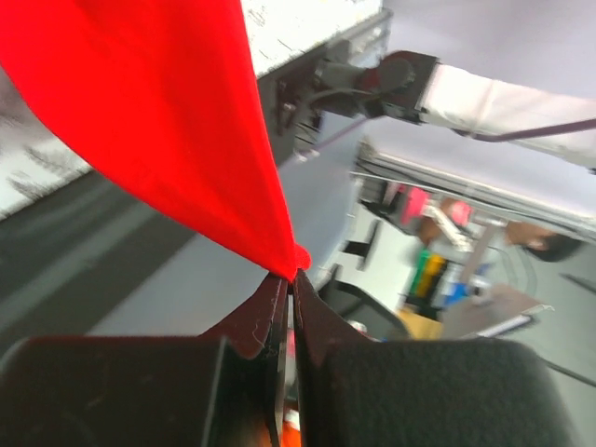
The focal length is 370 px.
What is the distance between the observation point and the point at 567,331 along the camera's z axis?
9.043 feet

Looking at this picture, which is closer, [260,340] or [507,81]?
[260,340]

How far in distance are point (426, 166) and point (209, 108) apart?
731mm

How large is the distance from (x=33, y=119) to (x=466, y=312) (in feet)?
2.981

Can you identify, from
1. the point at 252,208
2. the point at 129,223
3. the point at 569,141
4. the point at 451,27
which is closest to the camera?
the point at 252,208

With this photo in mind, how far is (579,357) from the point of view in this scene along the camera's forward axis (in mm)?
2714

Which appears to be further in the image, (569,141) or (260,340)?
(569,141)

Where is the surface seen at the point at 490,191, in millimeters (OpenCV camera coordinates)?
(402, -72, 729)

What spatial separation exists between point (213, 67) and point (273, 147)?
0.321m

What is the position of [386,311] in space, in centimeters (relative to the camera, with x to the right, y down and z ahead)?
(43.5, 38.6, 166.6)

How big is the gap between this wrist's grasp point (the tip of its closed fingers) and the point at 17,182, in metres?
0.162

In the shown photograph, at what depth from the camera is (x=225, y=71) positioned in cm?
12.8

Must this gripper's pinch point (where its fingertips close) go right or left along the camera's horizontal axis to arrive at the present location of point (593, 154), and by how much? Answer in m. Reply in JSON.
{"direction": "right", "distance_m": 0.302}

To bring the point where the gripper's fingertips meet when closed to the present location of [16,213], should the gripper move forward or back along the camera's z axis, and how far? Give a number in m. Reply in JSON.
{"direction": "forward", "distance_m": 0.054}

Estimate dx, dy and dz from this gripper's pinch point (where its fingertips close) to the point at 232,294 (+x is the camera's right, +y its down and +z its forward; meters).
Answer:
(-0.078, 0.074, 0.348)

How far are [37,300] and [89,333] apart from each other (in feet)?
0.206

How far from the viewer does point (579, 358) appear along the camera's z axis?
2.713 metres

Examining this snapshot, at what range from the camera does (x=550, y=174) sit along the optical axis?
671 mm

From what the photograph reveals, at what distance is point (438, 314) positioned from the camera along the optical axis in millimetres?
2902

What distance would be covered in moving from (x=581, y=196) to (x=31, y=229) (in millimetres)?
823

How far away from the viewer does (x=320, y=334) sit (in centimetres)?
7.7

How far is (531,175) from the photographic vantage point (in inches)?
27.14

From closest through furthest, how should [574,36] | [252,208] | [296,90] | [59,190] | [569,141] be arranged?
1. [252,208]
2. [59,190]
3. [569,141]
4. [296,90]
5. [574,36]

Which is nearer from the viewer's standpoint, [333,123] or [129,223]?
[129,223]

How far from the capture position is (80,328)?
0.902 ft

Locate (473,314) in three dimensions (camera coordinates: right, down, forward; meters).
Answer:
(0.417, 0.199, 0.828)

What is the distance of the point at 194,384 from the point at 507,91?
45.8 centimetres
